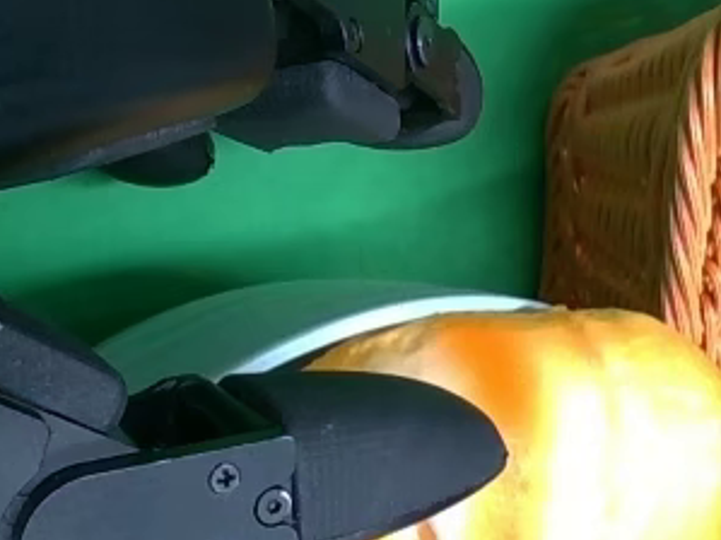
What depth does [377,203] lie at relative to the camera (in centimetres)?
27.1

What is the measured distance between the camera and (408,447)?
0.135 meters

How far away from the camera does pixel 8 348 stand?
103 mm

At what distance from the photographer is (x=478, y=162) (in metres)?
0.288

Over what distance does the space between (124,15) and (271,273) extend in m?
0.176

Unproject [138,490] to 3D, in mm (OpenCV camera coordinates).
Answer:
(-27, 27, 111)

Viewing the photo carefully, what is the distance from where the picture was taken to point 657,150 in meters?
0.236

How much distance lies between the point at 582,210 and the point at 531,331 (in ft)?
0.391

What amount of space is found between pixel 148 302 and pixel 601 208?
5.08 inches

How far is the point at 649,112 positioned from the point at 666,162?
0.078ft

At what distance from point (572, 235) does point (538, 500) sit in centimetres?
14.4

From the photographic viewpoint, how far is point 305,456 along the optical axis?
0.404ft

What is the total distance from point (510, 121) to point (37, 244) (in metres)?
0.145

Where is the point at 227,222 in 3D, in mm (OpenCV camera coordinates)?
(-35, -12, 245)

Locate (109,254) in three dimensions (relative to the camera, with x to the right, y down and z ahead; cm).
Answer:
(-6.2, -0.4, 23.0)

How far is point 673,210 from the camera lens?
22.4 centimetres

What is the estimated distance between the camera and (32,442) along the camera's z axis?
0.103 metres

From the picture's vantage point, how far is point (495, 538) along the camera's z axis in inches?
6.42
